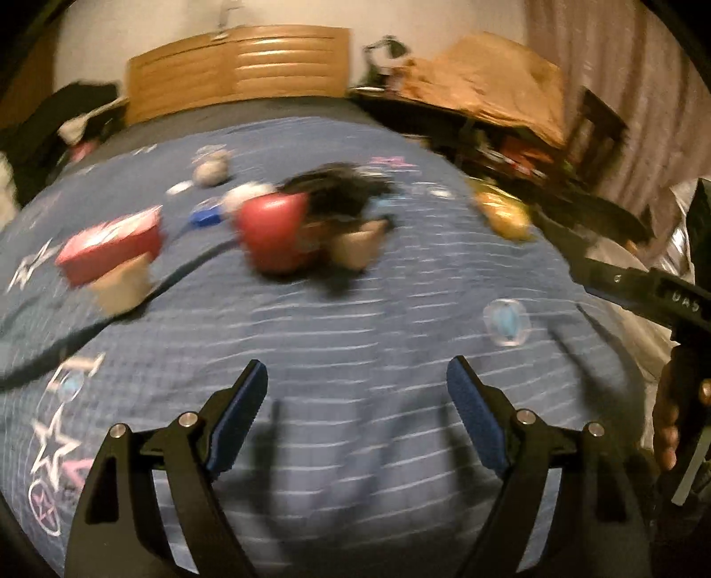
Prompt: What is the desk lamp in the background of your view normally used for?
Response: It is normally used to light up a desk or work area.

Prompt: Of the blue bedspread at (356, 320) and point (355, 73), which has the smaller depth?
Response: the blue bedspread at (356, 320)

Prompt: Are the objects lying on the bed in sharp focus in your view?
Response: No, they look blurry.

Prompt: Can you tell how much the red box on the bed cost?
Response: No, I can't tell its price from this photo.

Prompt: Tell me the distance from the viewpoint to point (484, 327). Roughly is fine.
Response: 17 centimeters

Prompt: Depth order question: does the point at (342, 194) come after the yellow wrapper at (502, 214) going away from the camera?
Response: no

